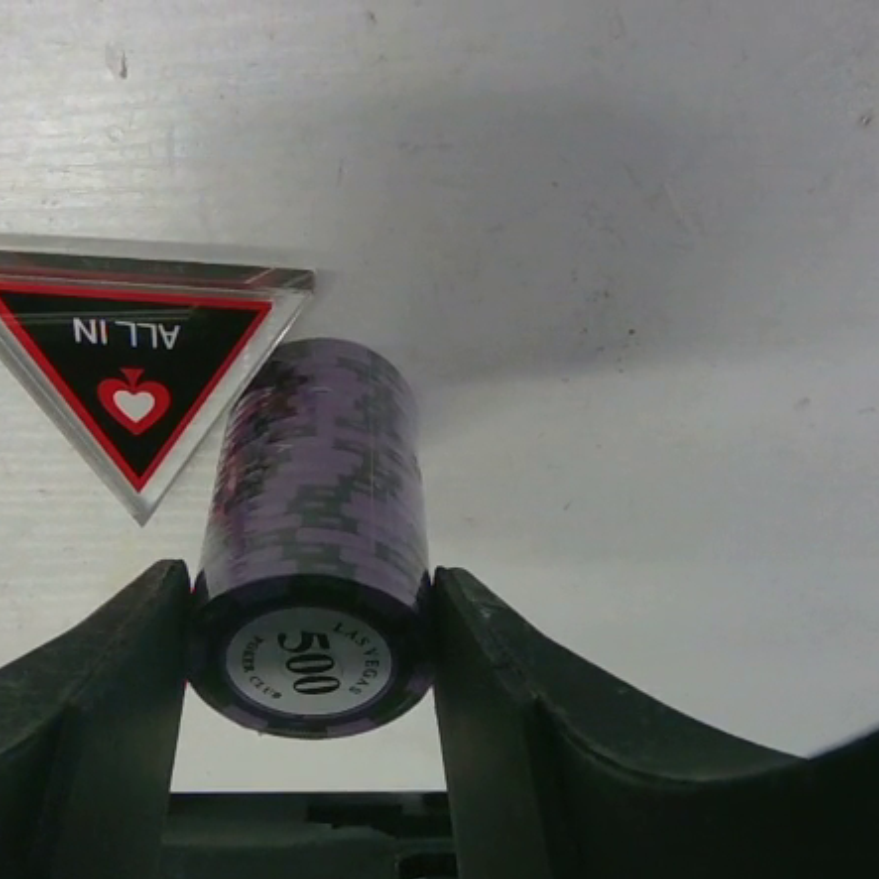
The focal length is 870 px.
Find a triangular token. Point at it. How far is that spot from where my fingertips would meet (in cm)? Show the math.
Where the fingertips would meet: pixel (307, 580), depth ≈ 14.9 cm
Triangular token: pixel (135, 336), depth ≈ 16.7 cm
Ahead = object depth − fingertip depth = 16.7 − 14.9 = 1.8 cm
Right of the fingertips ≈ -3.4 cm
Down from the fingertips ≈ -4.5 cm
Distance = √(ahead² + right² + down²) = √(1.8² + (-3.4)² + (-4.5)²) = 5.9 cm
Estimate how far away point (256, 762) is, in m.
0.271
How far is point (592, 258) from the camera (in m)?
0.163
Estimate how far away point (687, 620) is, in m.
0.226
